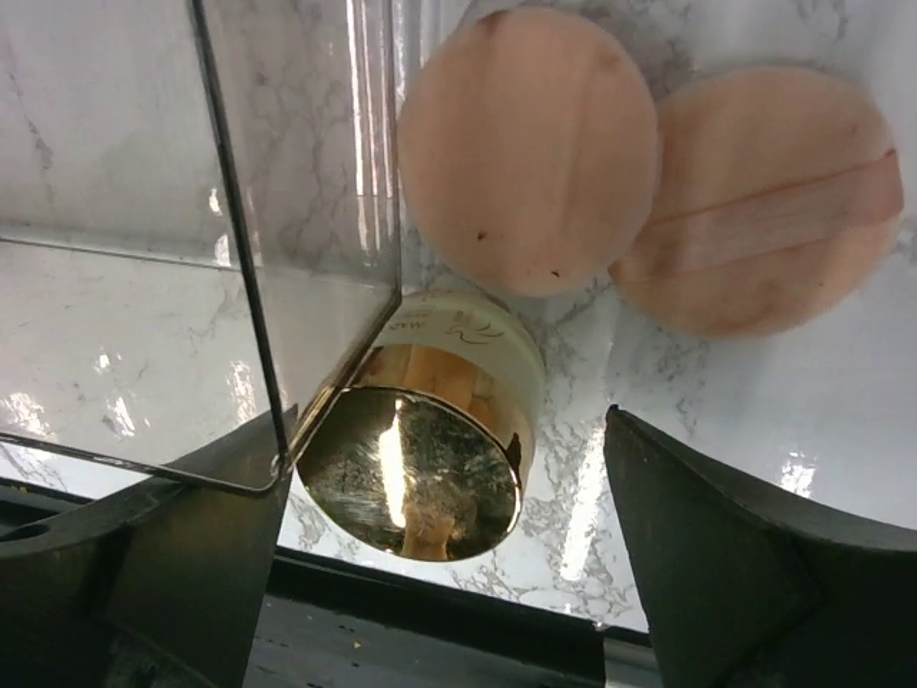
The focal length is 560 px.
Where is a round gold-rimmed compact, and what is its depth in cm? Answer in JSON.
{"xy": [419, 457], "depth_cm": 12.3}
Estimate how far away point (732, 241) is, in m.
0.12
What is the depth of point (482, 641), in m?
0.24
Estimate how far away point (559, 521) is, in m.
0.19
